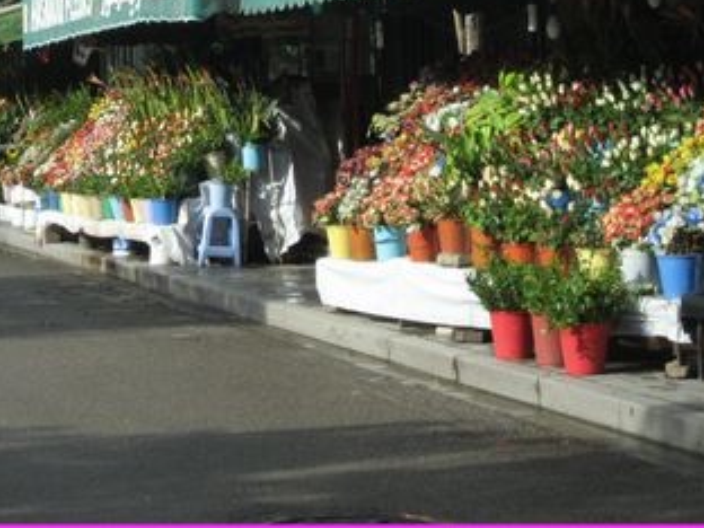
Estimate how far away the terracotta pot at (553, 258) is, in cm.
1024.2
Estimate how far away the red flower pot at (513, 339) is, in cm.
1012.5
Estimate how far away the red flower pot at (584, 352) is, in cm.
950.0
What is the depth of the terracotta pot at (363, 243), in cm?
1263.7
